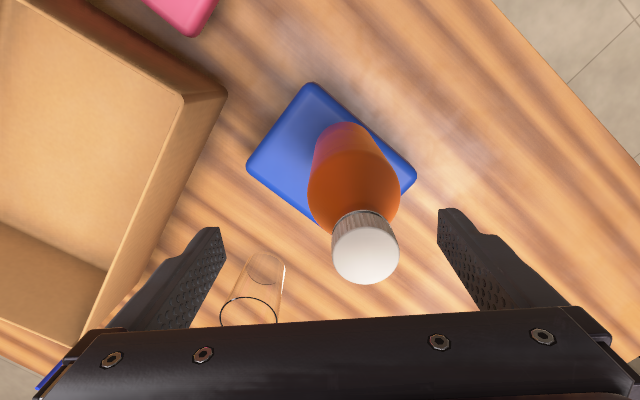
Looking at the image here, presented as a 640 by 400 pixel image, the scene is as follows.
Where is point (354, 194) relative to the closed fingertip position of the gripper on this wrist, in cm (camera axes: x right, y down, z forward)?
(1.5, -2.1, 1.5)

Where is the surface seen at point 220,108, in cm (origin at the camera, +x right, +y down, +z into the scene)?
(-12.0, -11.0, 37.7)

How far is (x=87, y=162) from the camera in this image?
41.7 cm

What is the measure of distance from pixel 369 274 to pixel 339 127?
18.5cm

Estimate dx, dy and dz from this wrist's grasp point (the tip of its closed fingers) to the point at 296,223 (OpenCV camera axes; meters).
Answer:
(-0.038, 0.016, 0.284)

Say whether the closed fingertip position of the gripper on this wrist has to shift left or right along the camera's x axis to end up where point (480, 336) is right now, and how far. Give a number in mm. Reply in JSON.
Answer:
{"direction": "right", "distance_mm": 29}

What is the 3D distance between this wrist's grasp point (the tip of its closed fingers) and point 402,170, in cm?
22.1

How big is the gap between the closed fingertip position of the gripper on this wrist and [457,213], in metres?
0.063

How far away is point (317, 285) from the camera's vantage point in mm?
486

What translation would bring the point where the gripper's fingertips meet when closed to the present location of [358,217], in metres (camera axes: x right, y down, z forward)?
(0.014, -0.010, -0.012)

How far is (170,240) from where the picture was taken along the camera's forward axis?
1.518 ft

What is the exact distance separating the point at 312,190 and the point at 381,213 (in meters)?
0.053

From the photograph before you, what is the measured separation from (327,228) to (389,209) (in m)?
0.040

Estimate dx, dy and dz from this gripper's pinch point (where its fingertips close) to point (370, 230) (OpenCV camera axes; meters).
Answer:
(0.018, -0.004, -0.022)

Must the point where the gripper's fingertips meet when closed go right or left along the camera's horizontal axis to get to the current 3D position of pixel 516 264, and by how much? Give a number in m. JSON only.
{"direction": "right", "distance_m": 0.063}

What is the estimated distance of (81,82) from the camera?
1.245 feet

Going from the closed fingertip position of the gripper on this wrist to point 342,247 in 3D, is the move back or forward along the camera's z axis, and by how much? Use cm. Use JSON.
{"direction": "back", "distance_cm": 1.8}

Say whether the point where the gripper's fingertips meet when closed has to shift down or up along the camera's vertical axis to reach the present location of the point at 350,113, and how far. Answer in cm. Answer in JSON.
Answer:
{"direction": "up", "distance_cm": 11.3}

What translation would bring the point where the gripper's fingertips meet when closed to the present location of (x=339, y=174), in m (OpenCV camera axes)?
(0.008, -0.034, 0.030)

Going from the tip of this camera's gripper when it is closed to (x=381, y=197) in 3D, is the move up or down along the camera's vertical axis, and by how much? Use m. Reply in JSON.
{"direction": "up", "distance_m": 0.019}
